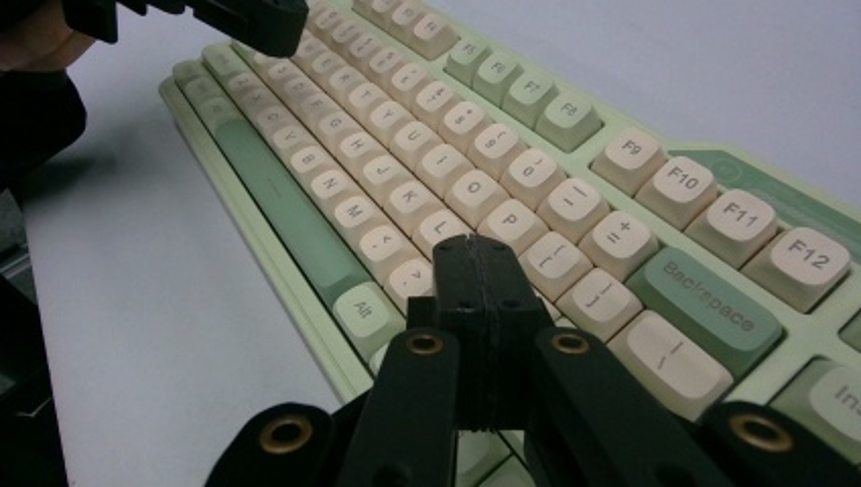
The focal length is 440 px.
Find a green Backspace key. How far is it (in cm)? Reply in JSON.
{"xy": [705, 295], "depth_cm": 11.8}
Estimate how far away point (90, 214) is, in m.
0.231
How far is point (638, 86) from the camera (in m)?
0.216
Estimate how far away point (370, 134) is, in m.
0.185
